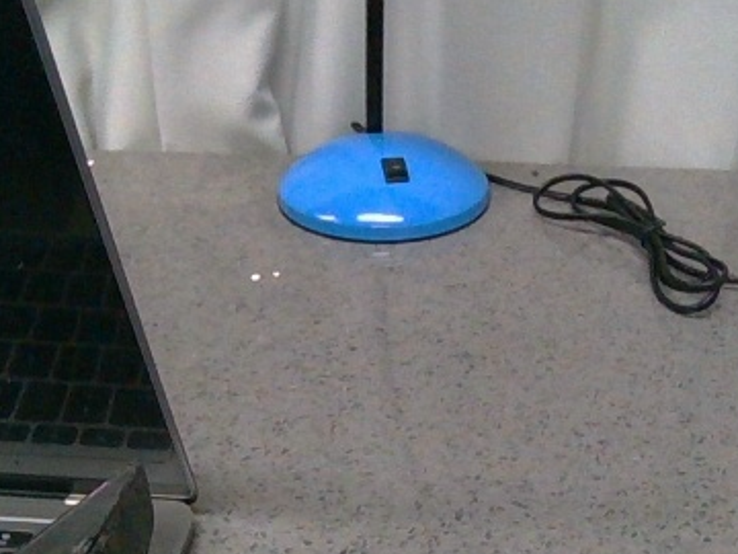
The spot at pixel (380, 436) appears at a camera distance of 35.0 cm.
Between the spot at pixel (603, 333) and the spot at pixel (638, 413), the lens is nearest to the spot at pixel (638, 413).
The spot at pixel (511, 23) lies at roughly 57.3 cm from the camera.
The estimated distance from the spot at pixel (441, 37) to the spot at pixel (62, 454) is 40.0 cm.
